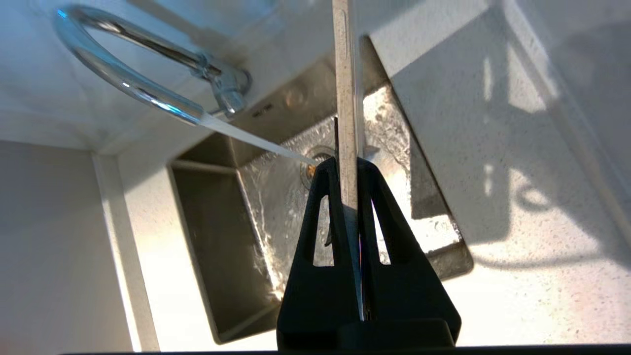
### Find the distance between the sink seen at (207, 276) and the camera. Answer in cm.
69.4 centimeters

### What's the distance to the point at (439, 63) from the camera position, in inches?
17.9 inches

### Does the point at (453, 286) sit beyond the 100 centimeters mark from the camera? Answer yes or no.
No

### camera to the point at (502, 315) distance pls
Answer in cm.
39.3 centimeters

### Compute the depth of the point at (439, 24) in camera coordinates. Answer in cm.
46.0 centimeters

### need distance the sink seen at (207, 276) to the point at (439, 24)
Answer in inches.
25.4 inches

